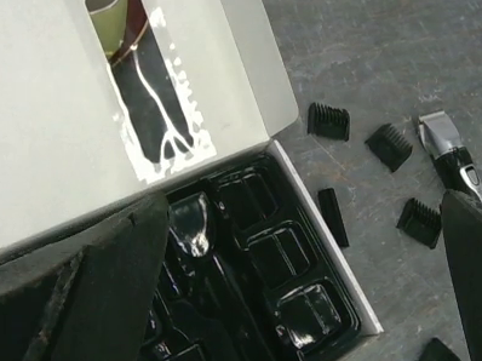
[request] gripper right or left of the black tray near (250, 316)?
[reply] Right.
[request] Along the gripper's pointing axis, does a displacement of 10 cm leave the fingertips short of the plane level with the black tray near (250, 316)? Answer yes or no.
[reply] No.
